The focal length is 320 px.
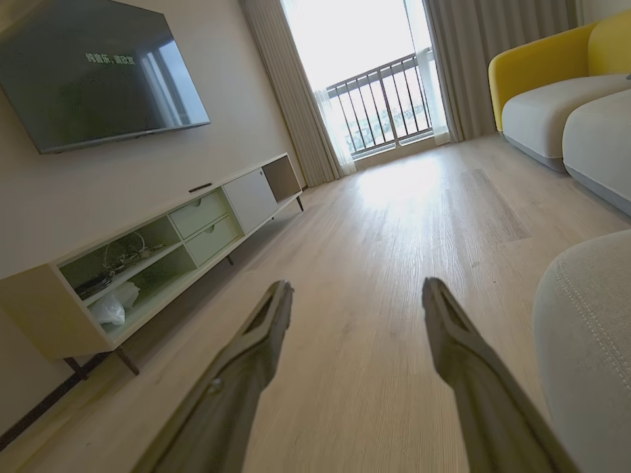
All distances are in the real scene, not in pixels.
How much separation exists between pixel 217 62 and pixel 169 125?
98.5 cm

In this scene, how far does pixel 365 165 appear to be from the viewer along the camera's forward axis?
3.480 meters

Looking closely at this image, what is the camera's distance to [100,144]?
1635mm

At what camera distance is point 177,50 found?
2.185m

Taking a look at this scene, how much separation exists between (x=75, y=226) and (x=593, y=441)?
1802 millimetres

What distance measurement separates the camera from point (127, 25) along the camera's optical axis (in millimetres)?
1880

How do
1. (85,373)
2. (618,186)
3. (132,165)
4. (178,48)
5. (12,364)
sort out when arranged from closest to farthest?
1. (618,186)
2. (12,364)
3. (85,373)
4. (132,165)
5. (178,48)

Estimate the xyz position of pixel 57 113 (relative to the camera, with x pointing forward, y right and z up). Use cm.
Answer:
(146.7, -108.3, 52.0)

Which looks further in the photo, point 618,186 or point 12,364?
point 12,364

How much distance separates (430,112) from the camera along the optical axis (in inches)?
124.24

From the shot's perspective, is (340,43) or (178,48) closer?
(178,48)

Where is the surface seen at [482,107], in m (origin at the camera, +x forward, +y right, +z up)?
(2.900, 1.574, 1.220)

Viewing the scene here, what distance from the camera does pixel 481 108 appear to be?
290.7 centimetres

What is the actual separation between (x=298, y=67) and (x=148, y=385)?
2.968 metres

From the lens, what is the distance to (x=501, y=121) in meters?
2.281

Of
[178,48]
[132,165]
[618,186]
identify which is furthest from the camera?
[178,48]

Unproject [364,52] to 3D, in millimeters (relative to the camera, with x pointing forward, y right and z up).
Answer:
(3156, 483, 1815)

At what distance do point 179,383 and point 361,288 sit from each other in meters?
0.691

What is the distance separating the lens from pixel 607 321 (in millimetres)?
281

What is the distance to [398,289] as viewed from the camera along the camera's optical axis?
111.0 centimetres

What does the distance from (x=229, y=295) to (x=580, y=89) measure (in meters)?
1.949

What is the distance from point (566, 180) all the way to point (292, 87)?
2.672 meters

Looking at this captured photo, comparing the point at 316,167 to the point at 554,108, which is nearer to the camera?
the point at 554,108
